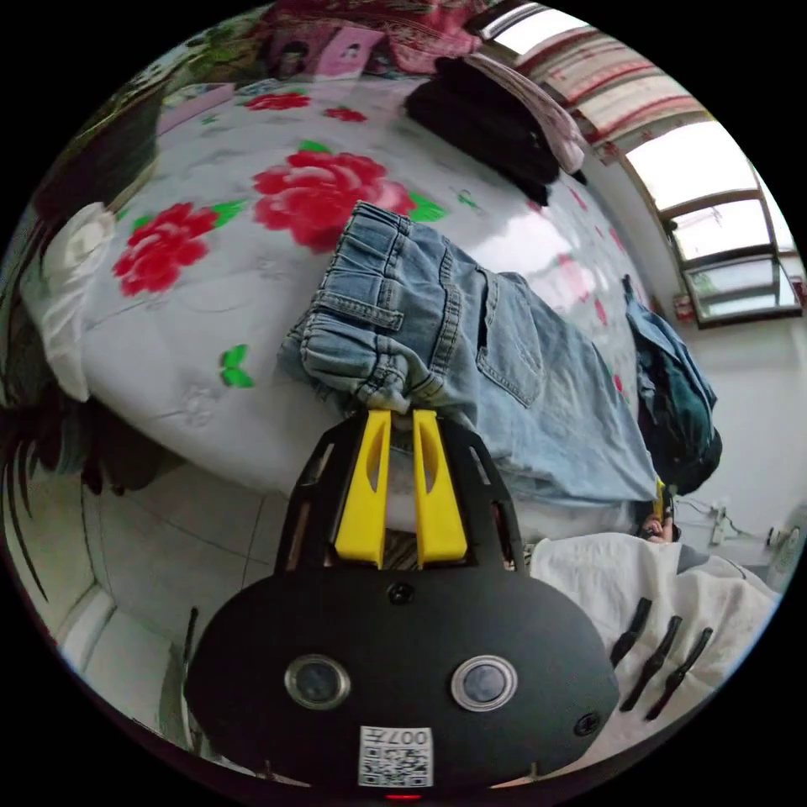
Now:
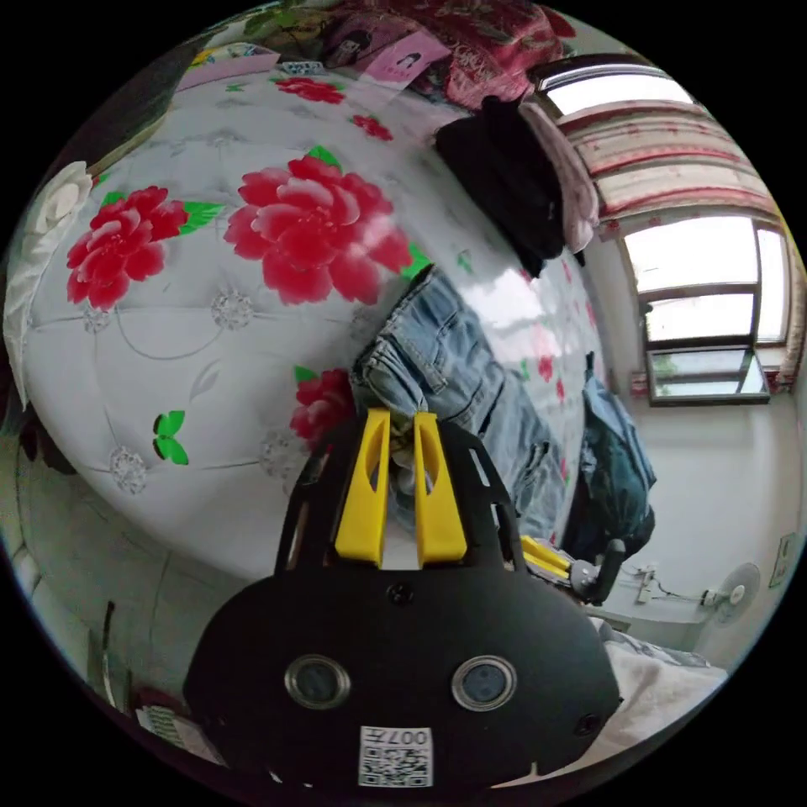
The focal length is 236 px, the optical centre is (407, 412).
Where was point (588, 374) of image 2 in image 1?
[629, 297]
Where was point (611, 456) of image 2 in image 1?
[668, 378]
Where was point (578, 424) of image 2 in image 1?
[629, 348]
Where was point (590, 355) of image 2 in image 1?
[626, 278]
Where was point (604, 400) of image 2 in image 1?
[651, 323]
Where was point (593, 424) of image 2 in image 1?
[643, 347]
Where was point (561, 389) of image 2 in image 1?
[596, 309]
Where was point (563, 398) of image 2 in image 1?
[601, 319]
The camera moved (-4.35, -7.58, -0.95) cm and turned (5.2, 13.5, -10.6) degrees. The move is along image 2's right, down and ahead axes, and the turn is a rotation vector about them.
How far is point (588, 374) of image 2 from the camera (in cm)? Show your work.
Match in image 1: (629, 297)
Lens distortion: too large to triangulate
Estimated depth ~ 94.7 cm
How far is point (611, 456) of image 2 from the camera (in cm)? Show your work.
Match in image 1: (668, 378)
Lens distortion: too large to triangulate
Estimated depth ~ 75.1 cm
